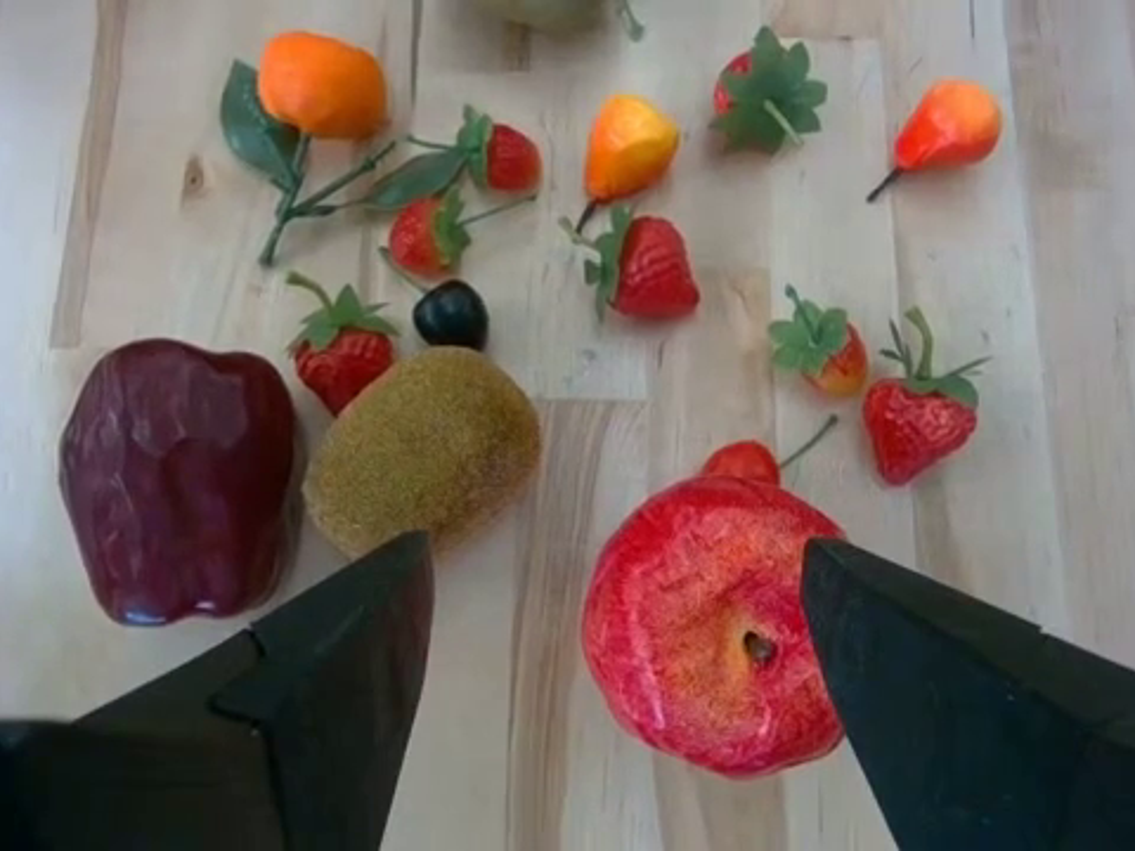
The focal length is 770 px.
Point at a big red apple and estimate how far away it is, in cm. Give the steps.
Pixel: (715, 625)
Edges: (712, 478), (712, 769)
Apparent span = 769 - 478 = 291 px
Actual span ~ 7.0 cm
Depth = focal length * actual span / apparent span = 770 * 7.0 / 291 = 18.5 cm
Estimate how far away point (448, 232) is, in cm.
26.5
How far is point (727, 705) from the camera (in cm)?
18.0
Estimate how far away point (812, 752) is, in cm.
18.1
